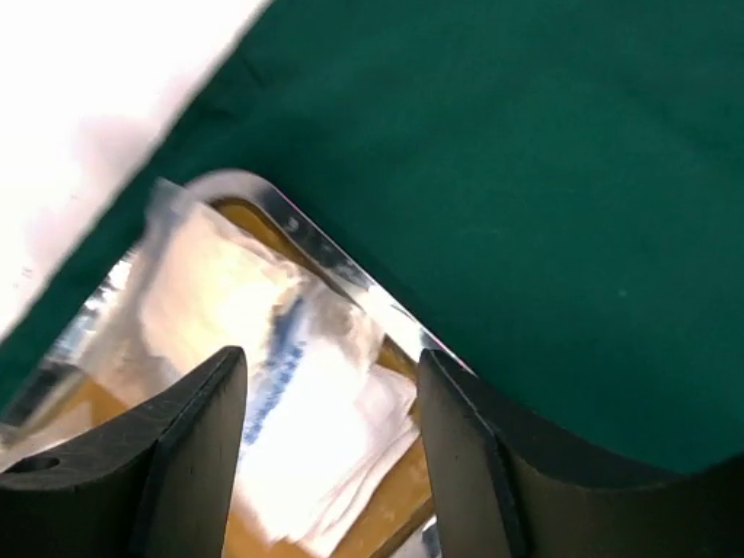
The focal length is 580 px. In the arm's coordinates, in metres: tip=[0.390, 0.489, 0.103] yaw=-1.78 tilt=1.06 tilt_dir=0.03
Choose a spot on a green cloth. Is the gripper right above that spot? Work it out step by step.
Green cloth: pixel (540, 127)
Where the gripper would land: (402, 355)
Gap right in the image ≈ 0.054 m
Gap up in the image ≈ 0.087 m
Image right, in the arm's axes = (cos(yaw), sin(yaw)) = (cos(-1.78), sin(-1.78)) = (-0.208, -0.978)
Image up, in the arm's axes = (-sin(yaw), cos(yaw)) = (0.978, -0.208)
Move = gap right × image right + gap up × image up = 0.054 × (-0.208, -0.978) + 0.087 × (0.978, -0.208) = (0.074, -0.071) m
Goal = tip + move = (0.390, 0.489) + (0.074, -0.071) = (0.464, 0.418) m
Distance to move = √(0.074² + (-0.071)²) = 0.103 m
Lined up (within 0.02 m)? 0.103 ≥ 0.02, so no
